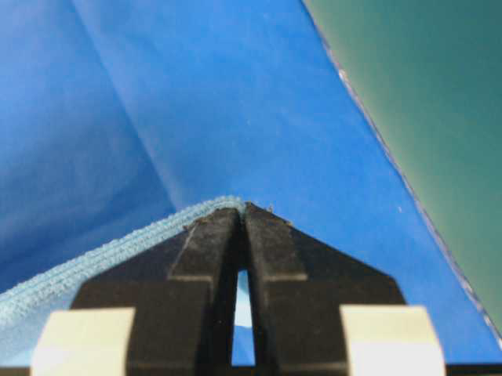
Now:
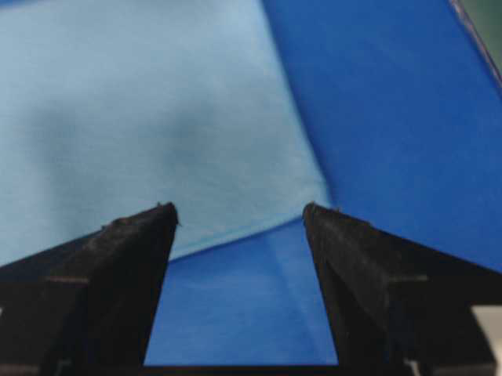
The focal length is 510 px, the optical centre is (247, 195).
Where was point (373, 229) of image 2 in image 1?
on the gripper
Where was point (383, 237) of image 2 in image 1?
on the gripper
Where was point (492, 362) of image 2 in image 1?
on the gripper
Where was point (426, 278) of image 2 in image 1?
on the gripper
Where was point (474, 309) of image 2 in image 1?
on the gripper
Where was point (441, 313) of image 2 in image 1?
on the gripper
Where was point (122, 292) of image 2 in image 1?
on the gripper
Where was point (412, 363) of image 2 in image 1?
on the gripper
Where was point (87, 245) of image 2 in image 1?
on the gripper
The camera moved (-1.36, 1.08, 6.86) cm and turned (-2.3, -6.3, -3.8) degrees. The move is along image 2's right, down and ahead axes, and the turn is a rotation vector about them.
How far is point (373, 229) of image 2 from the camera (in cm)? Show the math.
Match in image 1: it moves with the camera, so can't triangulate
Depth ≈ 12.3 cm
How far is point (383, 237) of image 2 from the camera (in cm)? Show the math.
Match in image 1: it moves with the camera, so can't triangulate
Depth ≈ 11.6 cm
